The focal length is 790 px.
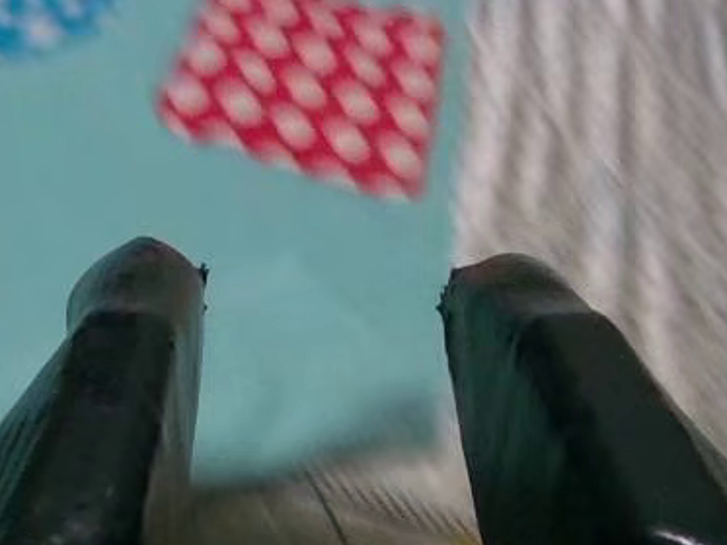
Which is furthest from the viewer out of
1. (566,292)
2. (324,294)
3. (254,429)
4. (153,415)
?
(324,294)

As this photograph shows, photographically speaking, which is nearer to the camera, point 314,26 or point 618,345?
point 618,345

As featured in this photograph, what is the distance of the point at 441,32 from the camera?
0.46m

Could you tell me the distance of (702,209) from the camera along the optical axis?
0.44 m

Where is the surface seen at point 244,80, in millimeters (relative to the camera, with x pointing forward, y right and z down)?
(395, -61, -98)

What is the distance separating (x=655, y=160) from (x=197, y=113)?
0.824 feet

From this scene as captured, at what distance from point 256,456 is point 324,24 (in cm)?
26.2

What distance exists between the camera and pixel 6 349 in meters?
0.27

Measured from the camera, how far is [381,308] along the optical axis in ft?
1.10

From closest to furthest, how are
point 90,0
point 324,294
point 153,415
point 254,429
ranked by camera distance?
point 153,415 → point 254,429 → point 324,294 → point 90,0

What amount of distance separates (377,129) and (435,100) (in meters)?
0.04

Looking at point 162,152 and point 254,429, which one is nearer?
point 254,429

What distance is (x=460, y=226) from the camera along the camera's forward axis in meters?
0.38

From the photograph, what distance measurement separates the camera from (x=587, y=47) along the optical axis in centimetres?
49.8

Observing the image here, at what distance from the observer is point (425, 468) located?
30.4cm

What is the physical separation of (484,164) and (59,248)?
216mm

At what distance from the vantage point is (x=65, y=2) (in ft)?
1.29

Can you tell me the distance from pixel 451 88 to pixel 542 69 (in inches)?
2.75

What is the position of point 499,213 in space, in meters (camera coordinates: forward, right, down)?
(0.395, 0.065, -0.029)

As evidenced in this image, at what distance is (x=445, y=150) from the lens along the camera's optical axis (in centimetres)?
40.7

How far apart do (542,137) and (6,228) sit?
0.920 feet

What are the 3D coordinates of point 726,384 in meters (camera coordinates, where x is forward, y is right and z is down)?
(0.370, 0.157, 0.049)

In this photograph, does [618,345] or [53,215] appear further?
[53,215]
